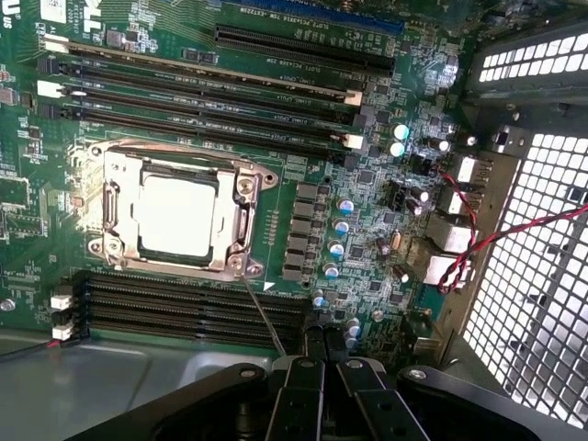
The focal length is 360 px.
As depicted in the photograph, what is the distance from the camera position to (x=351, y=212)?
0.698ft

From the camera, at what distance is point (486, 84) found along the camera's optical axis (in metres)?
0.174

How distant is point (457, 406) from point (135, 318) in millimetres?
198

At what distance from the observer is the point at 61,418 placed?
0.176m

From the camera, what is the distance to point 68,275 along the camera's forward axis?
0.714 feet

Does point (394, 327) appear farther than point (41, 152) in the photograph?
Yes

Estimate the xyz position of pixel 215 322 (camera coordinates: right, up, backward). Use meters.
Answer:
(-0.049, -0.061, -0.227)

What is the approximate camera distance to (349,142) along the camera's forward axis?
18.1cm

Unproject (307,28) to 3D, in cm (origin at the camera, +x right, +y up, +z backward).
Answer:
(0.7, 9.9, -18.1)

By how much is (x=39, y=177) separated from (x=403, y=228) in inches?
8.27

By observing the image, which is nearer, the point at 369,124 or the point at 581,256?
the point at 581,256

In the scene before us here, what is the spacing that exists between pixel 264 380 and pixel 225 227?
118 mm

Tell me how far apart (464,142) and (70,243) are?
0.231 m

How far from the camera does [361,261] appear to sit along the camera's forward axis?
0.224 metres

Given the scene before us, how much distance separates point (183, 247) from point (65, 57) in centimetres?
11.3

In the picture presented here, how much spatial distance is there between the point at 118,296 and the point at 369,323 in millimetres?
159

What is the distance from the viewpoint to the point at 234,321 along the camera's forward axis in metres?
0.230

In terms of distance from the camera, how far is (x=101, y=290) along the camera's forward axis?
0.714ft

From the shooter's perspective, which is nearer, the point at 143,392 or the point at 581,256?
the point at 581,256

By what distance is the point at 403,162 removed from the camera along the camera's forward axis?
0.205 meters

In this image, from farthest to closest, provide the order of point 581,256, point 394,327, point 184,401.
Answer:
point 394,327
point 581,256
point 184,401

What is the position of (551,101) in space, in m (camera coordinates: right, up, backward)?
(0.101, 0.048, -0.140)

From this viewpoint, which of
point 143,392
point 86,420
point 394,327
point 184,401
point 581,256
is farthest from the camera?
point 394,327
